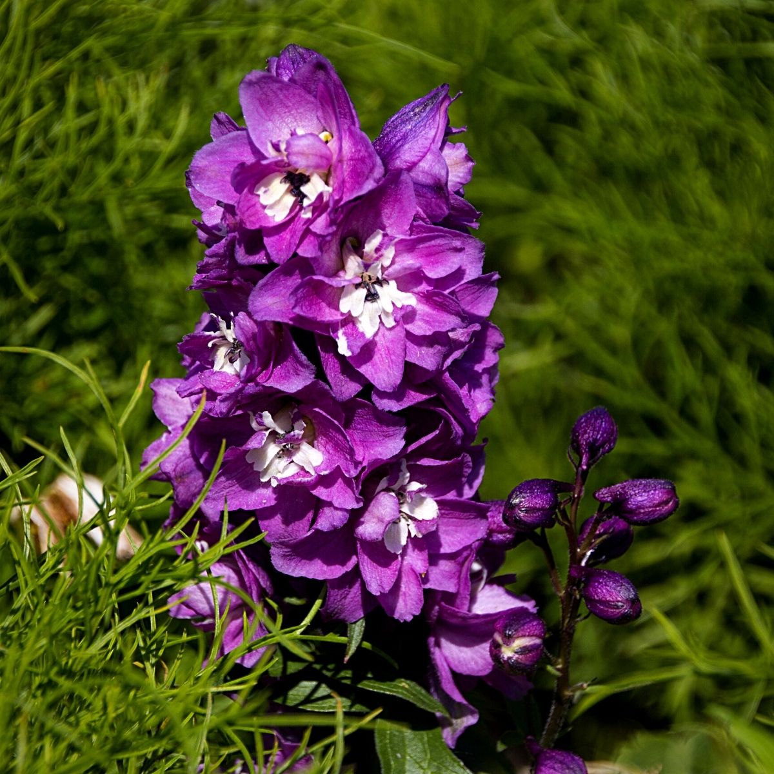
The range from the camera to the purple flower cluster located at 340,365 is thirty-six centimetres.
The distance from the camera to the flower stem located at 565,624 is thirty-eight centimetres.
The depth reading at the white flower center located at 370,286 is thirty-five centimetres.
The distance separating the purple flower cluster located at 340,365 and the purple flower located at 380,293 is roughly two centimetres.
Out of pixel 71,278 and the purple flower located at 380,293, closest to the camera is the purple flower located at 380,293.
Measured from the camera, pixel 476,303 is thirty-seven centimetres away.
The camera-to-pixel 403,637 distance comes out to forty centimetres.
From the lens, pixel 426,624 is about forty centimetres away.
